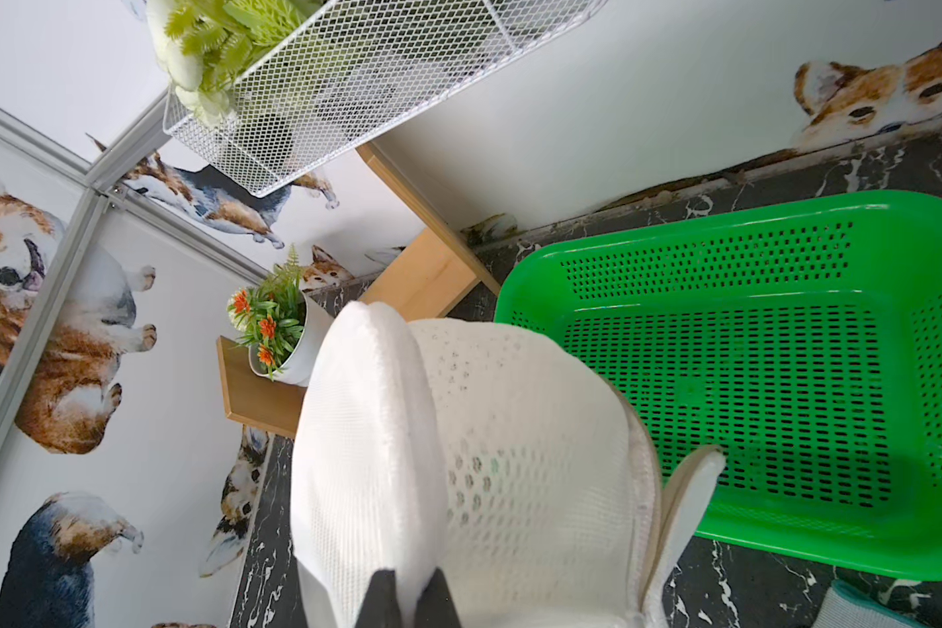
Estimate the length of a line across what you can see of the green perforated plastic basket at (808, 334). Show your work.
Real size ≈ 26.9 cm
Opposite edges: (740, 212), (798, 555)
Apparent size = sqrt((798 - 740)^2 + (555 - 212)^2) = 348 px
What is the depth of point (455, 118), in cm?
54.0
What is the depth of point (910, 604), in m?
0.331
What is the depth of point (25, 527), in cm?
63.1
